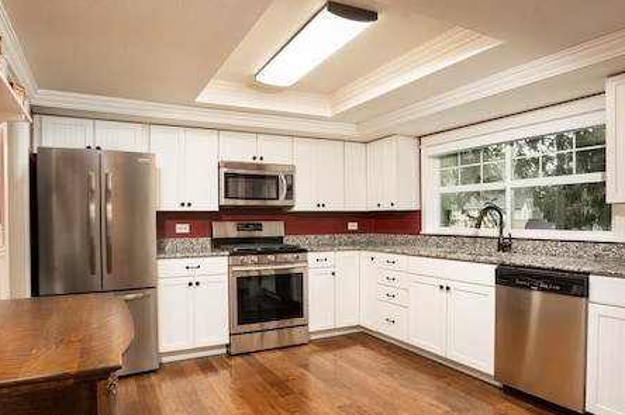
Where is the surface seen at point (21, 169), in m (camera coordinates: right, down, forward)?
(-2.12, -0.27, 2.99)

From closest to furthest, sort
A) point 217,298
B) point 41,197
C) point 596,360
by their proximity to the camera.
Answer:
1. point 596,360
2. point 41,197
3. point 217,298

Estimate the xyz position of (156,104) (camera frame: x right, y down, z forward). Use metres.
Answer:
(-1.35, -0.88, 3.59)

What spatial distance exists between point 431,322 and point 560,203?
4.70 feet

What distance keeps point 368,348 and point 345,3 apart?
118 inches

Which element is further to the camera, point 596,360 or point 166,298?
point 166,298

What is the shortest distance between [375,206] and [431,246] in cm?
79

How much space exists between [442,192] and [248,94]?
226cm

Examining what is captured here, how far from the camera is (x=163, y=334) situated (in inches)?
139

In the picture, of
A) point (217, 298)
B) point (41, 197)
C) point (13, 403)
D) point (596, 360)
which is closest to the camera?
point (13, 403)

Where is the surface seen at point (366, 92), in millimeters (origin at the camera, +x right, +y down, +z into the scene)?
(467, -991, 3602)

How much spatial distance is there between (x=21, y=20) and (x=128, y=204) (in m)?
1.52

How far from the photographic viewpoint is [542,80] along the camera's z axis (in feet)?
9.06

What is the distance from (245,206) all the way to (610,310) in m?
3.13

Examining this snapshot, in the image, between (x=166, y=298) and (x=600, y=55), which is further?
(x=166, y=298)

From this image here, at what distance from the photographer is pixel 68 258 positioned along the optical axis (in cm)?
311

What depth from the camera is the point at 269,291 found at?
3966mm

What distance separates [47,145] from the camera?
11.2 ft

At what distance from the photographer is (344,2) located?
2.34 meters

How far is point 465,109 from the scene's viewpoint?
342cm

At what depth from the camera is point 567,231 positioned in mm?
3253

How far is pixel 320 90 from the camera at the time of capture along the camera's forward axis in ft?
13.0

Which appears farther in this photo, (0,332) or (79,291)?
(79,291)
